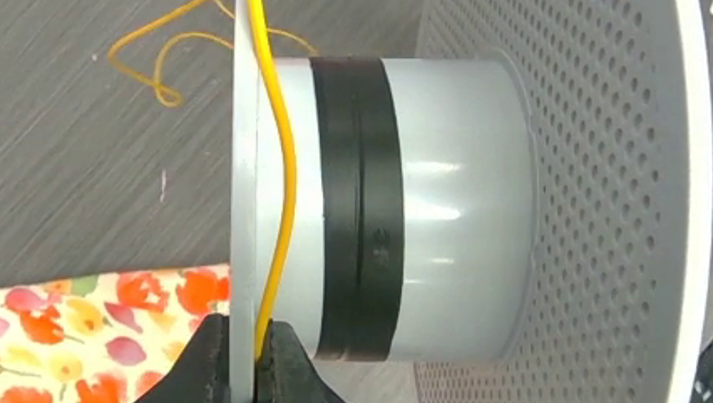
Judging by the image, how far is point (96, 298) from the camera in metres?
0.516

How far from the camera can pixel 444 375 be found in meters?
0.195

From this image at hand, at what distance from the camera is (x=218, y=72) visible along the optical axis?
57.2 cm

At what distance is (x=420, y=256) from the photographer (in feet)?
0.502

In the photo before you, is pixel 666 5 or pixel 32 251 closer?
pixel 666 5

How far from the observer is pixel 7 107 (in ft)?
1.830

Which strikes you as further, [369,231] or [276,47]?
[276,47]

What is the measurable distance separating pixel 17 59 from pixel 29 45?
0.048 feet

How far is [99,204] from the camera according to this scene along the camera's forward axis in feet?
1.786

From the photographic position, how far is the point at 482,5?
0.182 meters

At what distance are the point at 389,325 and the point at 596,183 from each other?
53mm

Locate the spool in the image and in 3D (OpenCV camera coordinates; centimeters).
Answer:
(432, 233), at (1.5, 0.7, 15.3)

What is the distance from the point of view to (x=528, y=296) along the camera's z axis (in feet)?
0.510

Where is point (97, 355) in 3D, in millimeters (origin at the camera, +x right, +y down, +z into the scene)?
(-191, 113, 508)

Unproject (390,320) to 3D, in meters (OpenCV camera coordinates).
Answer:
(0.007, 0.026, 0.158)

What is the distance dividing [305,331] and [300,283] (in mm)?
13

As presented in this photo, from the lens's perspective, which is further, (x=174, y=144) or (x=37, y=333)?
(x=174, y=144)

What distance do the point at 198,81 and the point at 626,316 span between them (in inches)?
19.40
